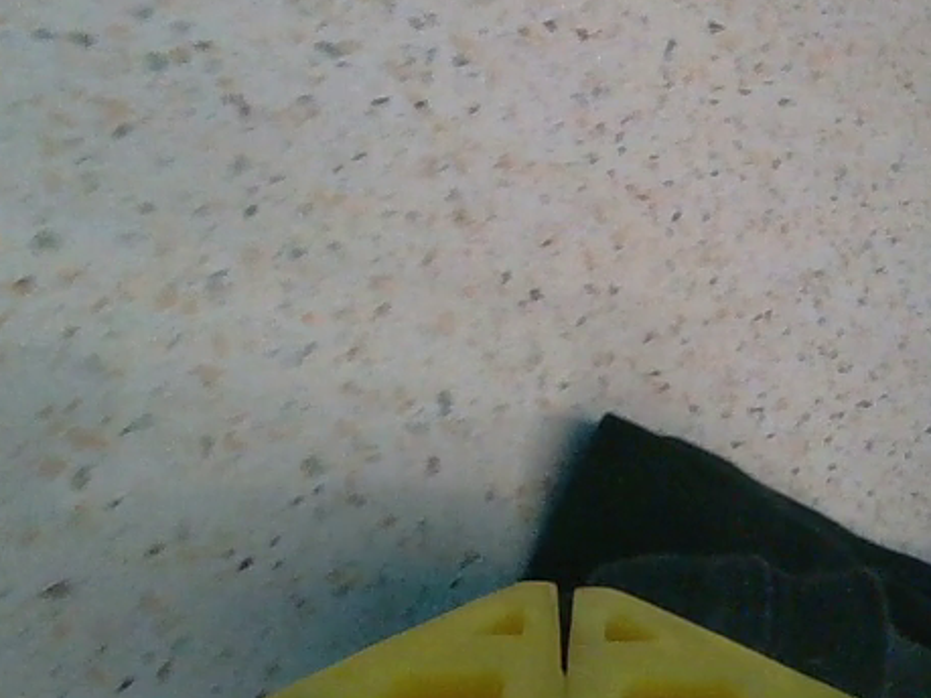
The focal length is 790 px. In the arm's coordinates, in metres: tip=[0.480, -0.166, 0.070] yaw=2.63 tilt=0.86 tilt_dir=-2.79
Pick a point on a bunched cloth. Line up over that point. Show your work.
Bunched cloth: pixel (757, 526)
Spot straight below the gripper: (376, 574)
Offset right in the image ≈ 0.089 m
Offset up in the image ≈ 0.004 m
Image right, in the arm's axes = (cos(yaw), sin(yaw)) = (cos(2.63), sin(2.63)) = (-0.872, 0.490)
Image up, in the arm's axes = (-sin(yaw), cos(yaw)) = (-0.490, -0.872)
Move = offset right × image right + offset up × image up = 0.089 × (-0.872, 0.490) + 0.004 × (-0.490, -0.872) = (-0.080, 0.040) m
Target = tip + move = (0.480, -0.166) + (-0.080, 0.040) = (0.400, -0.126) m
Length of the move = √((-0.080)² + 0.040²) = 0.089 m
Lined up before moving (within 0.02 m)? 0.089 ≥ 0.02, so no
